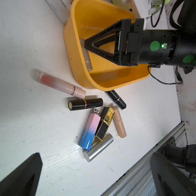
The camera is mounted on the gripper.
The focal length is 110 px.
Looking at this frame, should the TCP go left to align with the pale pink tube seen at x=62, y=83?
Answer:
yep
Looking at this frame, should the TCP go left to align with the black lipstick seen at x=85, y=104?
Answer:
yep
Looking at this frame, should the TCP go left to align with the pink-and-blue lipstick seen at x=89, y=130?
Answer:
yep
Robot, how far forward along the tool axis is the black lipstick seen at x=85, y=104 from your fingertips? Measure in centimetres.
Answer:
13.5 centimetres
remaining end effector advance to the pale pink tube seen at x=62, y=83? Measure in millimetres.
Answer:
129 millimetres
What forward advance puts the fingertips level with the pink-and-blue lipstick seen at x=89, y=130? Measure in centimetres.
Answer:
11.2 centimetres
